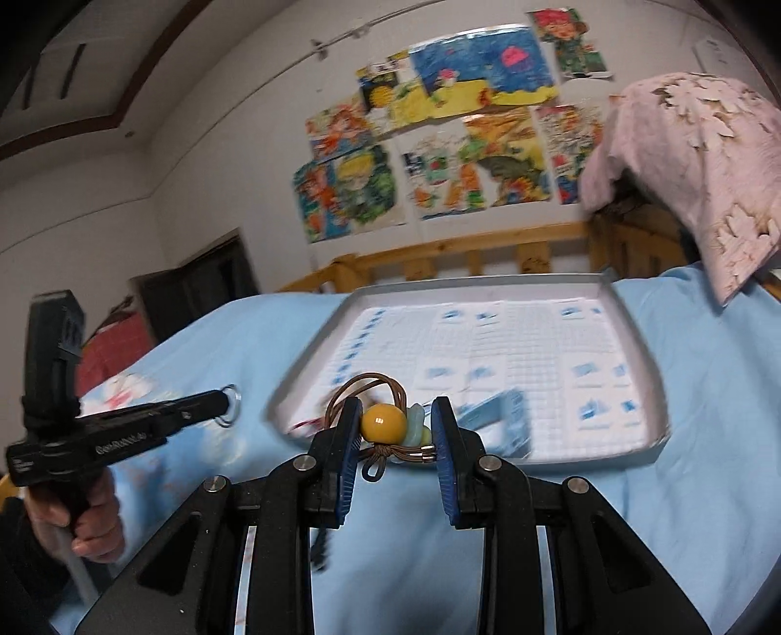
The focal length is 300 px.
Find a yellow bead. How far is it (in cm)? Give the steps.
Pixel: (383, 424)
Endpoints: (383, 403), (383, 443)
Size in the image = 443 − 403 = 40 px
Real size ≈ 1.5 cm
Distance = focal length × real size ÷ size in the image = 300 × 1.5 ÷ 40 = 11.2 cm
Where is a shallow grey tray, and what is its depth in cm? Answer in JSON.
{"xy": [541, 285], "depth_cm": 33.7}
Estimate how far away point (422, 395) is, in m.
0.27
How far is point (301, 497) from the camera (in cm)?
6.6
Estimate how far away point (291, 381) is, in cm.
31.1
